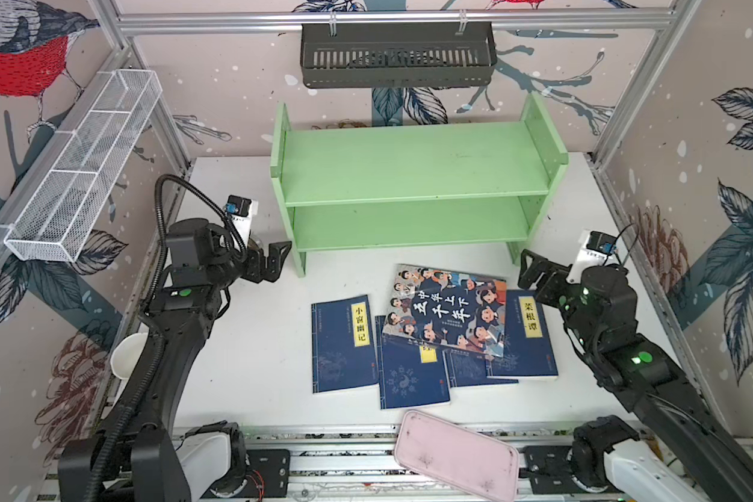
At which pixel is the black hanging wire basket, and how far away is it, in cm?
(406, 55), 107.4 cm
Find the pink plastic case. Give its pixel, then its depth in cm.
(452, 453), 73.7 cm
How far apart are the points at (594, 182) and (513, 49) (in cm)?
43.7
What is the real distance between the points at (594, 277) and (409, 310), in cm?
39.9
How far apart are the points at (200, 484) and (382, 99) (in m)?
0.88
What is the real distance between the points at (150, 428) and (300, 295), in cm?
55.6
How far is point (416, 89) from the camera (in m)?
1.11
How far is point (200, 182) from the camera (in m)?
1.22
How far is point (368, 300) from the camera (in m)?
0.94
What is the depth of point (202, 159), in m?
1.23
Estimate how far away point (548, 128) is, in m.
0.78
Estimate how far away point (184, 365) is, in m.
0.53
